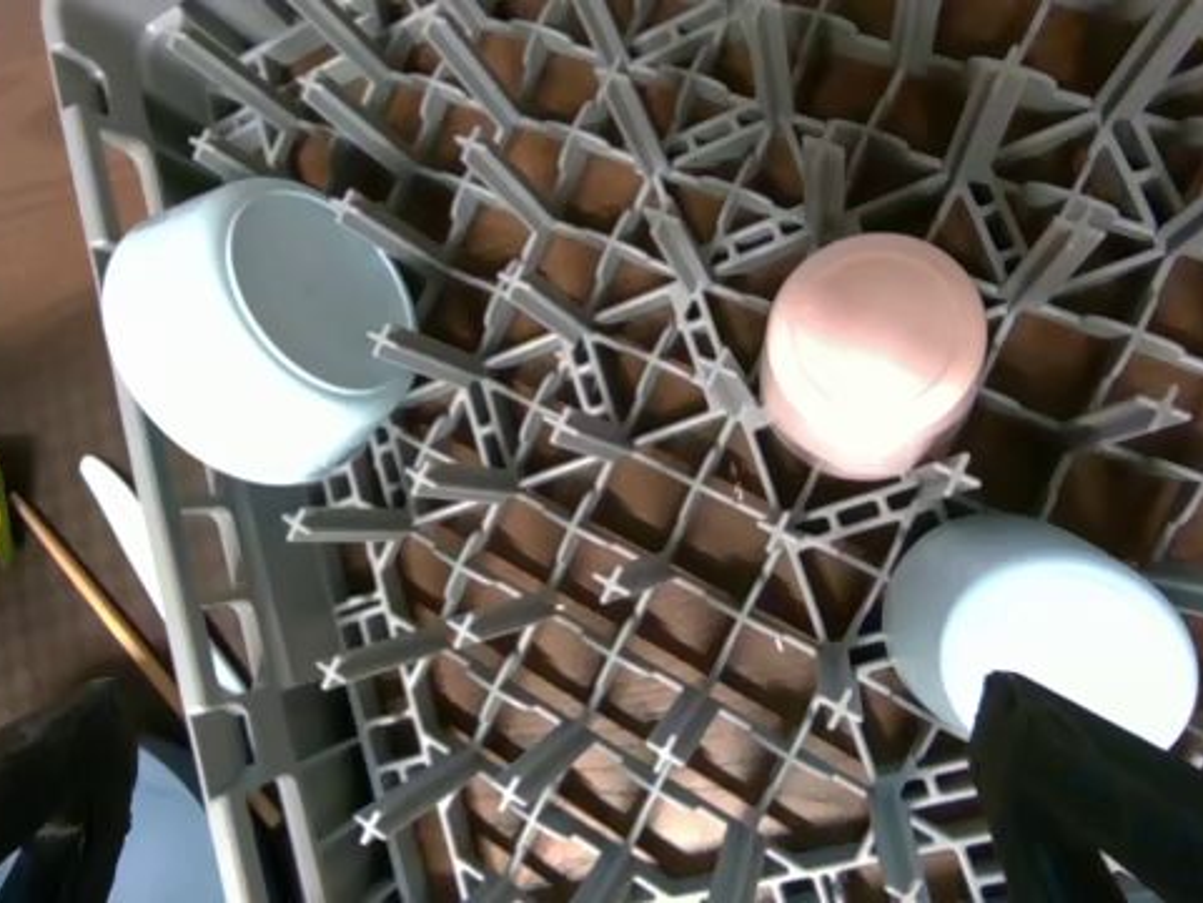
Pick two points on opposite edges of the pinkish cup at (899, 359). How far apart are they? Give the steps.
True size ≈ 5.5 cm
Opposite edges: (768, 343), (979, 369)
Size in pixels = √((979 - 768)² + (369 - 343)²) = 213 px
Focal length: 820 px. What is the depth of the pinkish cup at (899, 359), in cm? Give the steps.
Distance = focal length · true size / size in pixels = 820 · 5.5 / 213 = 21.2 cm
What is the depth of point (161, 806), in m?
0.072
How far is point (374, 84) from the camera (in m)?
0.383
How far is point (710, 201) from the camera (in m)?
0.338
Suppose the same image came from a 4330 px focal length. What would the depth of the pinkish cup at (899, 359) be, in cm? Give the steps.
Distance = focal length · true size / size in pixels = 4330 · 5.5 / 213 = 111.8 cm
